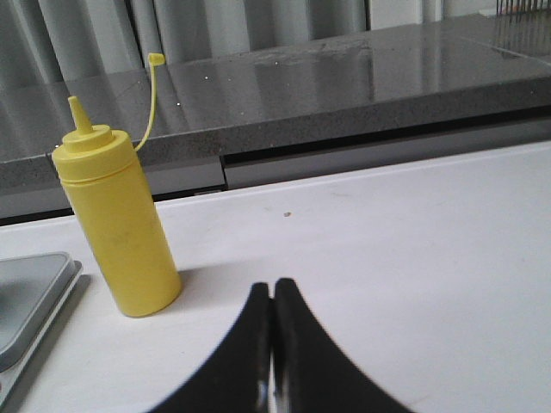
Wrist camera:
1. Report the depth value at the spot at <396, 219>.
47.0 centimetres
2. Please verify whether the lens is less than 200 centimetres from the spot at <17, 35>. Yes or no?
yes
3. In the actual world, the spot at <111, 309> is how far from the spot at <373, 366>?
25.2 centimetres
